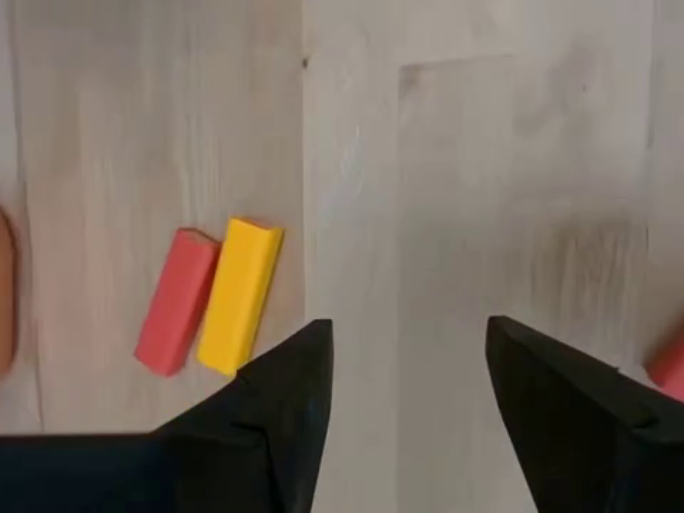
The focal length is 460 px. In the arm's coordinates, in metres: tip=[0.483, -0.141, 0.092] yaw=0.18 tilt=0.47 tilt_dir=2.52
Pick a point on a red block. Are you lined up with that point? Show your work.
Red block: pixel (185, 280)
Spot straight below the gripper: (463, 295)
Gap right in the image ≈ -0.133 m
Gap up in the image ≈ 0.004 m
Image right, in the arm's axes = (cos(yaw), sin(yaw)) = (cos(0.18), sin(0.18)) = (0.984, 0.179)
Image up, in the arm's axes = (-sin(yaw), cos(yaw)) = (-0.179, 0.984)
Move = gap right × image right + gap up × image up = -0.133 × (0.984, 0.179) + 0.004 × (-0.179, 0.984) = (-0.132, -0.020) m
New position = tip + move = (0.483, -0.141) + (-0.132, -0.020) = (0.351, -0.161) m
Length of the move = √((-0.132)² + (-0.020)²) = 0.134 m
Lined up (within 0.02 m)? 0.134 ≥ 0.02, so no
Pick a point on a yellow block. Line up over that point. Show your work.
Yellow block: pixel (248, 254)
Spot straight below the gripper: (463, 295)
Gap right in the image ≈ -0.096 m
Gap up in the image ≈ 0.018 m
Image right, in the arm's axes = (cos(yaw), sin(yaw)) = (cos(0.18), sin(0.18)) = (0.984, 0.179)
Image up, in the arm's axes = (-sin(yaw), cos(yaw)) = (-0.179, 0.984)
Move = gap right × image right + gap up × image up = -0.096 × (0.984, 0.179) + 0.018 × (-0.179, 0.984) = (-0.098, 0.001) m
New position = tip + move = (0.483, -0.141) + (-0.098, 0.001) = (0.385, -0.140) m
Length of the move = √((-0.098)² + 0.001²) = 0.098 m
Already lined up (within 0.02 m)? 0.098 ≥ 0.02, so no
